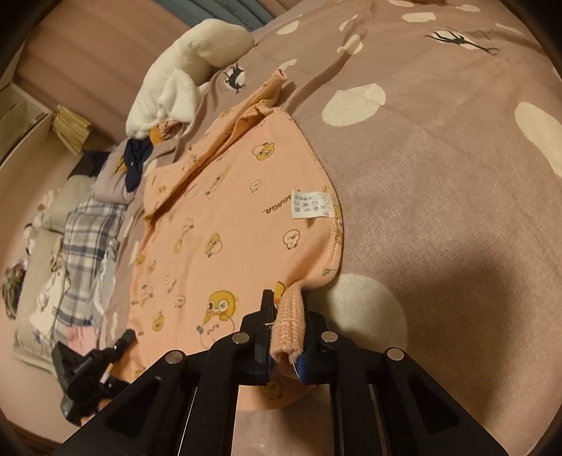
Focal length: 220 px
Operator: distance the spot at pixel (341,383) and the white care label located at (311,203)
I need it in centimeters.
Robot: 10.5 centimeters
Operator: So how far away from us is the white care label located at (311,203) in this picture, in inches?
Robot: 5.3 inches
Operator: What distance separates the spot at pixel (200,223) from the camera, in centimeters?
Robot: 22.3 centimeters
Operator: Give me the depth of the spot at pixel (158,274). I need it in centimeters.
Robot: 24.9 centimeters
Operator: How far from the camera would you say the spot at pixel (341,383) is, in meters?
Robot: 0.055 meters
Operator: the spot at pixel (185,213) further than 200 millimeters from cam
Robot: yes
